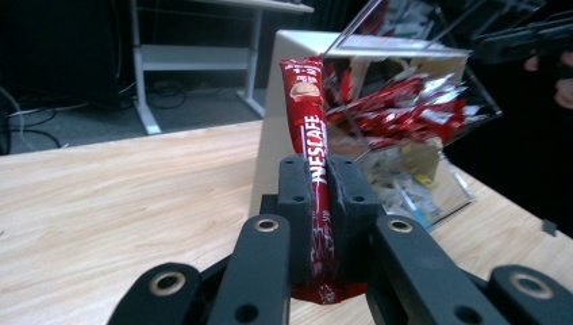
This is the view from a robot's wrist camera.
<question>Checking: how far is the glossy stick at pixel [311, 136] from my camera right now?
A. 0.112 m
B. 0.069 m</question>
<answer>A</answer>
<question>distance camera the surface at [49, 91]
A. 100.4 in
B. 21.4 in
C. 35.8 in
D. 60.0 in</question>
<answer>D</answer>
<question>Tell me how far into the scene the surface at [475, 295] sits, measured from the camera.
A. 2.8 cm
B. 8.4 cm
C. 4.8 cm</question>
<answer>C</answer>
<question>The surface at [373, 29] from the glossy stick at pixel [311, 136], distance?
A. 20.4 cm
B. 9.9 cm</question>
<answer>A</answer>
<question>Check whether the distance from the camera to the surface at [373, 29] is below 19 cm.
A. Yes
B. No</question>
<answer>B</answer>
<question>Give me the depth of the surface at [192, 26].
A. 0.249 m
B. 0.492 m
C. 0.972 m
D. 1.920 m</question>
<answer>D</answer>
